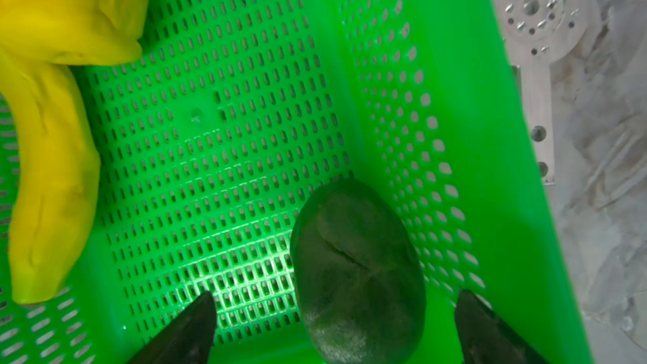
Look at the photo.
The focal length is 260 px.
* **the dark green fruit distance from lens:** 11 cm
